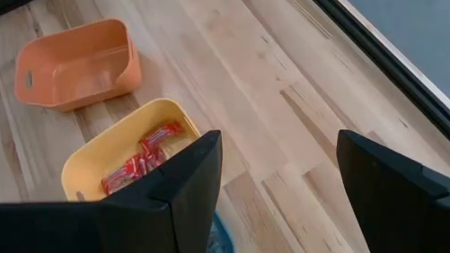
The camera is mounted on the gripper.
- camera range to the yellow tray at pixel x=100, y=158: 365 millimetres
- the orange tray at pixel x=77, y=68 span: 164 millimetres
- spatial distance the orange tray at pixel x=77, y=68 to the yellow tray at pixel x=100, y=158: 175 millimetres
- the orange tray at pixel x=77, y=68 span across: 116 millimetres
